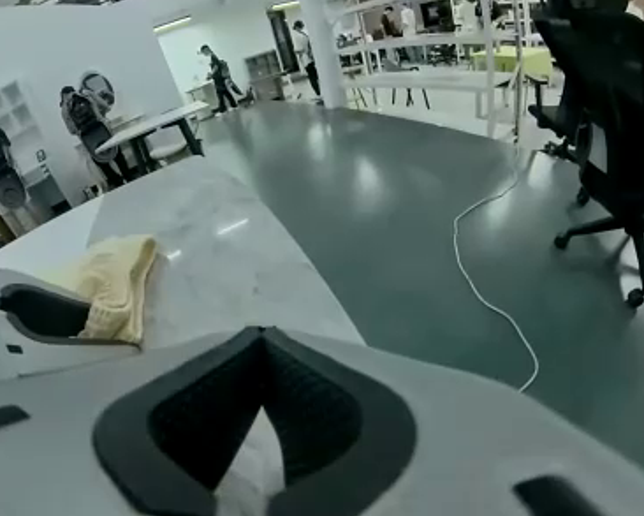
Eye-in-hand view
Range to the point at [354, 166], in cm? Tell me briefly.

Seen from the camera, the point at [354, 166] lies at a depth of 190.2 centimeters.

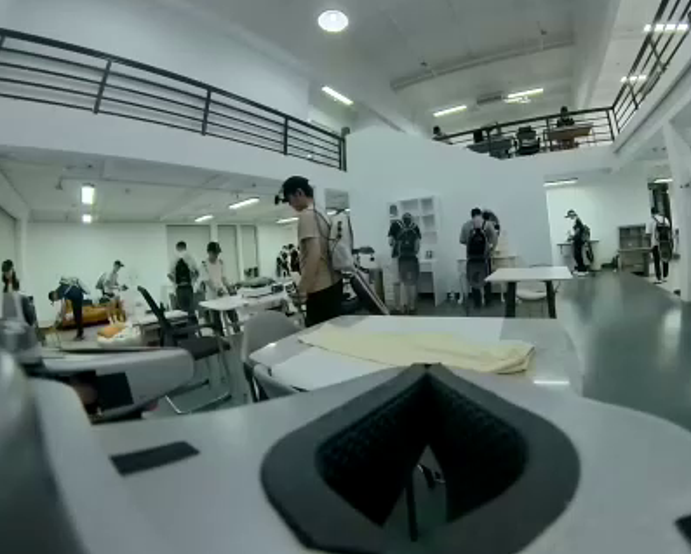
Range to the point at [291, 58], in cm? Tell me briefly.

Seen from the camera, the point at [291, 58] lies at a depth of 447.6 centimeters.

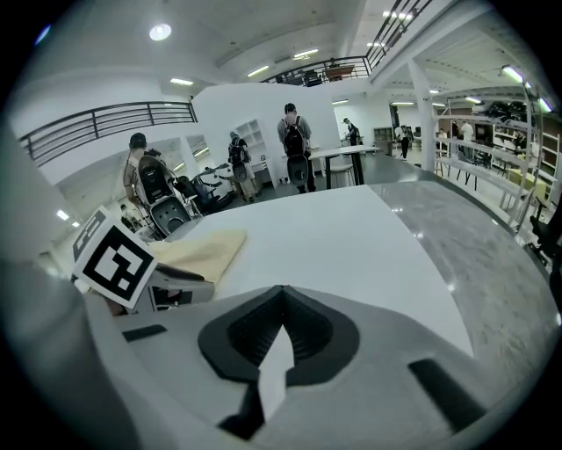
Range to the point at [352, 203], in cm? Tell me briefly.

Seen from the camera, the point at [352, 203] lies at a depth of 32.4 centimeters.

